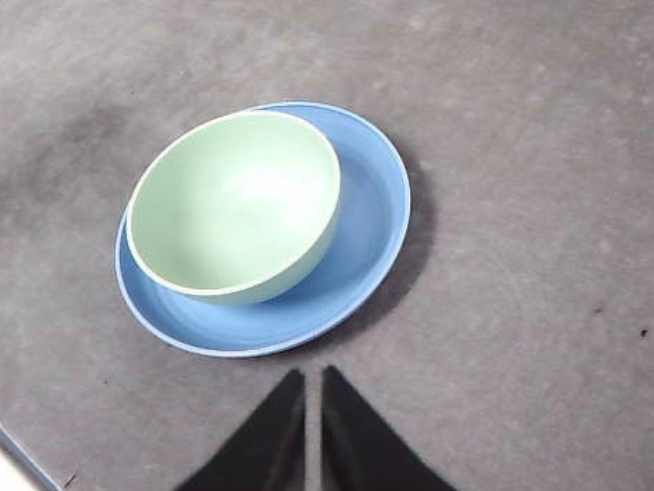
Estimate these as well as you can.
Q1. ok so the point at 93,237 and the point at 69,452, which one is further away from the camera in this shot
A1. the point at 93,237

Q2. Which has the lower depth value, the point at 605,294 or the point at 505,85?
A2. the point at 605,294

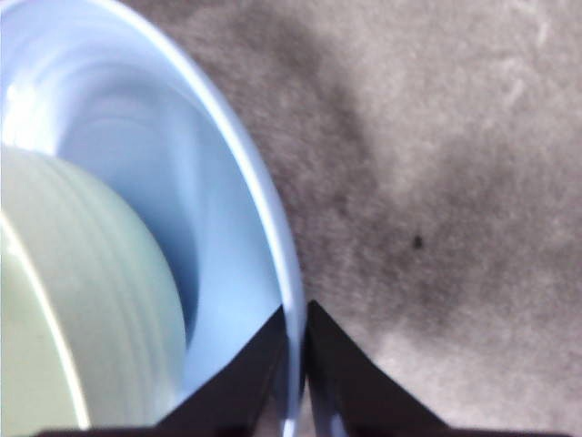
Q3. ok so the point at 282,86 and the point at 460,168, which one is further away from the camera in this shot
A3. the point at 282,86

Q4. Which has the lower depth value, the point at 180,222 or the point at 436,305?
A4. the point at 436,305

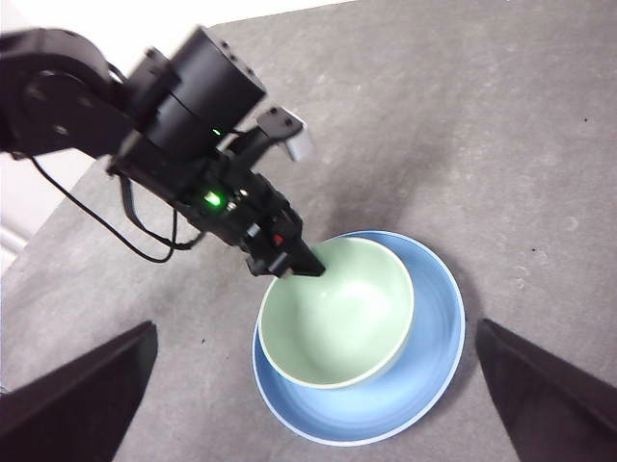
Q5. ok so the point at 291,446 and the point at 116,426, which one is further away from the camera in this shot
A5. the point at 291,446

Q6. Which has the lower depth value, the point at 356,366 or the point at 484,112?
A6. the point at 356,366

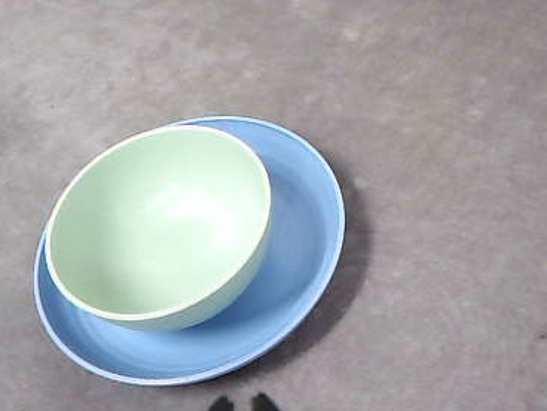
Q7. ok so the point at 446,350 and the point at 480,48, which one is further away from the camera in this shot
A7. the point at 480,48

Q8. Which has the lower depth value, the point at 82,149 or the point at 497,230?
A8. the point at 497,230

